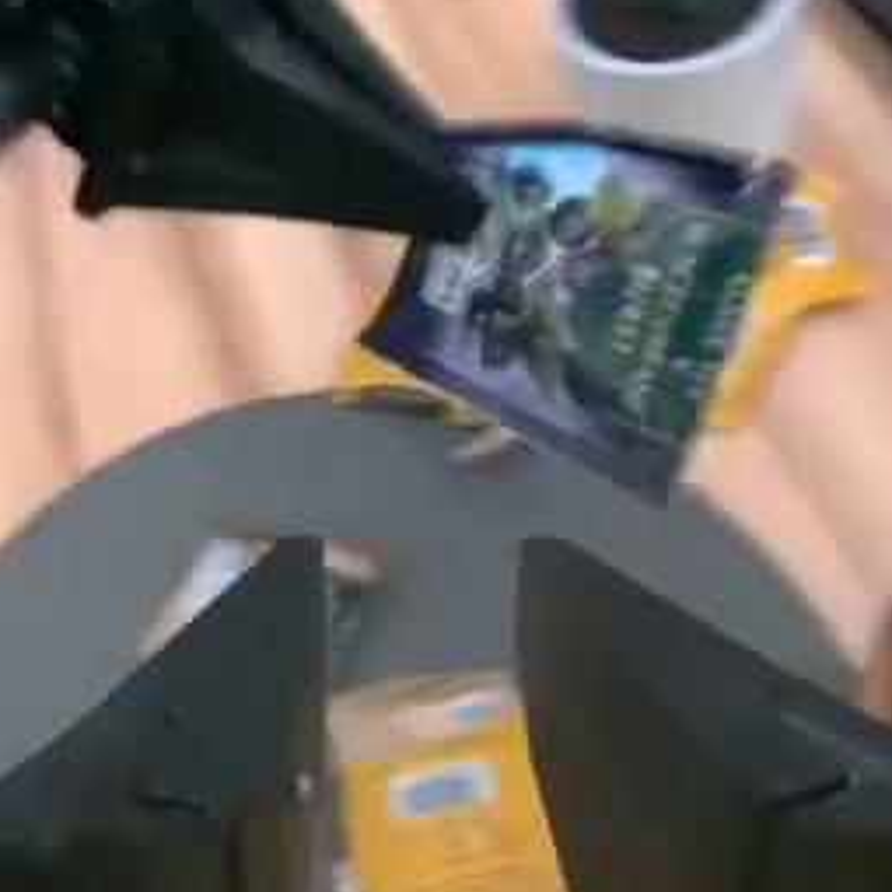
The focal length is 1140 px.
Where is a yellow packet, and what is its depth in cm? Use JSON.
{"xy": [809, 278], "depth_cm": 42.3}
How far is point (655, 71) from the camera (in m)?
0.415
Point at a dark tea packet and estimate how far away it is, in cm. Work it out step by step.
Location: (561, 320)
Edges: (511, 427), (635, 138)
Apparent size = sqrt((635 - 511)^2 + (427 - 138)^2) = 314 px
True size ≈ 6.2 cm
Depth = focal length * true size / apparent size = 1140 * 6.2 / 314 = 22.5 cm
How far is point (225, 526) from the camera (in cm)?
44.4
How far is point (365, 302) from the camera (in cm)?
48.9
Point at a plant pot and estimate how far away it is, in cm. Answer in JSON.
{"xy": [708, 99], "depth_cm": 42.3}
